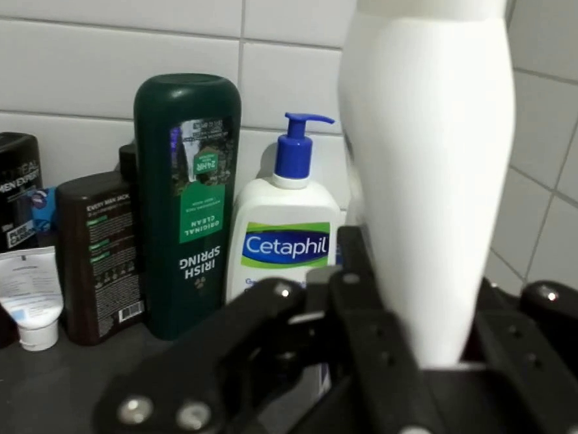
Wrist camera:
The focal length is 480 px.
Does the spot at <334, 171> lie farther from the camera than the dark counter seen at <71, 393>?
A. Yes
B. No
A. Yes
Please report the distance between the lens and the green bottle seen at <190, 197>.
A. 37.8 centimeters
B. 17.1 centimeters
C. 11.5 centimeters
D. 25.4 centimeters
A. 37.8 centimeters
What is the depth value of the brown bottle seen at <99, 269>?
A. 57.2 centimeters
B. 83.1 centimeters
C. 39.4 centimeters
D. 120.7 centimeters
C. 39.4 centimeters
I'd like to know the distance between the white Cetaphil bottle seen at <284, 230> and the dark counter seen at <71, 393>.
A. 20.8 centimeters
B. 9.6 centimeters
A. 20.8 centimeters
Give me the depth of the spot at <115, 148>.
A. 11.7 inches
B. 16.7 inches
B. 16.7 inches
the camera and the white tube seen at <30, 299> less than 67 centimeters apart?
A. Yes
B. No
A. Yes
